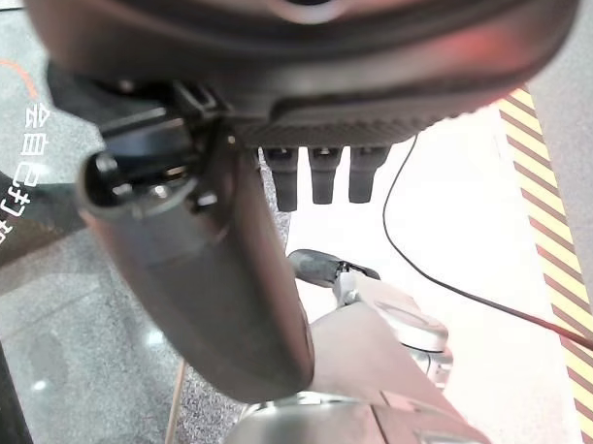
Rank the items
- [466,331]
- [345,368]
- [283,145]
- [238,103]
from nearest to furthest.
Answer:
[238,103], [283,145], [345,368], [466,331]

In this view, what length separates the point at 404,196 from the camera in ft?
2.079

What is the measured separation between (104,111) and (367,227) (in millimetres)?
607

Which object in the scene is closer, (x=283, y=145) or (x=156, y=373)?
(x=283, y=145)

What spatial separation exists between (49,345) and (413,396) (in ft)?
2.795

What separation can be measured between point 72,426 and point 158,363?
0.243 meters

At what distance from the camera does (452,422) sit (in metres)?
0.110

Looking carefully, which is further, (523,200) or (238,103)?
(523,200)

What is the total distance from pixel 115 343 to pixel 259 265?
76.6 centimetres

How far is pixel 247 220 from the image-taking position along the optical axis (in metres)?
0.065

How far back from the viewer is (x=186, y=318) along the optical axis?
0.069 metres

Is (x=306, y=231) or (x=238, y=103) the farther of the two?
(x=306, y=231)

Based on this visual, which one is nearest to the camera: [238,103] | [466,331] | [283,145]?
[238,103]

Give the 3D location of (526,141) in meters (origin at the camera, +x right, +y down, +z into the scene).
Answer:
(0.503, -0.177, 0.644)

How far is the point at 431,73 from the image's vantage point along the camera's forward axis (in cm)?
4.6

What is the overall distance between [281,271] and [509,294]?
0.679 m

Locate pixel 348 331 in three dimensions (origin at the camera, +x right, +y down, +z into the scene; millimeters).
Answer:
(30, 62, 165)

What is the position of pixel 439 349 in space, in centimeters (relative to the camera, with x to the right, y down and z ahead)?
(17.2, 15.4, 34.9)

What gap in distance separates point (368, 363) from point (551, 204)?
2.309ft

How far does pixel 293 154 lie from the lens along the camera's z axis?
11.7 cm

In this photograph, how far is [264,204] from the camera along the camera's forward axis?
0.074 m

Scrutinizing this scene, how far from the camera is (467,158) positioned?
2.114 feet

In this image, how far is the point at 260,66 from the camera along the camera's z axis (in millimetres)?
46
